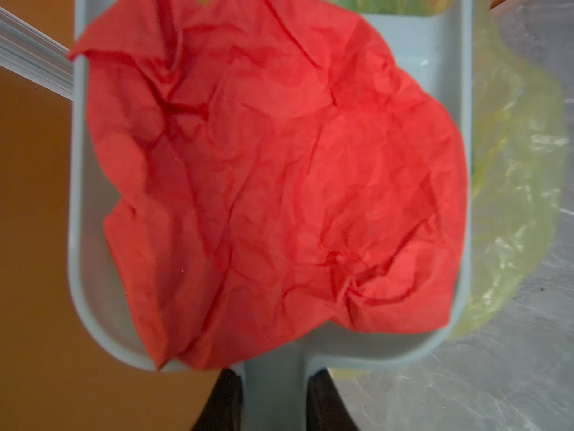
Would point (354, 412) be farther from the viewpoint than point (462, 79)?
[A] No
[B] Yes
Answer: B
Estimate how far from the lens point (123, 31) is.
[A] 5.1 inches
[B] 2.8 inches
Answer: B
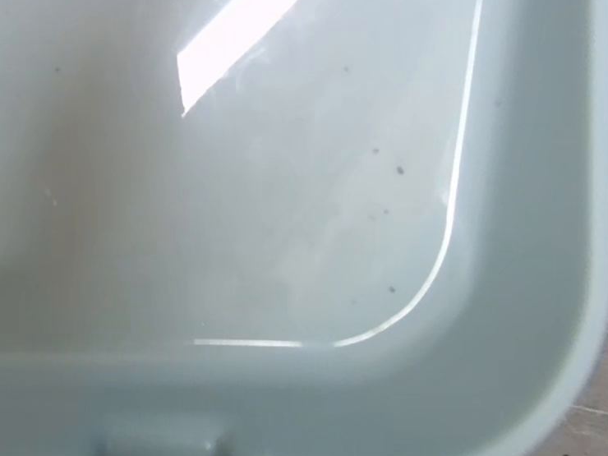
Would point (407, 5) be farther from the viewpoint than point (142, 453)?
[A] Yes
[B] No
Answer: A
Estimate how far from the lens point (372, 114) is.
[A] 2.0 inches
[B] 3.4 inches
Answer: B
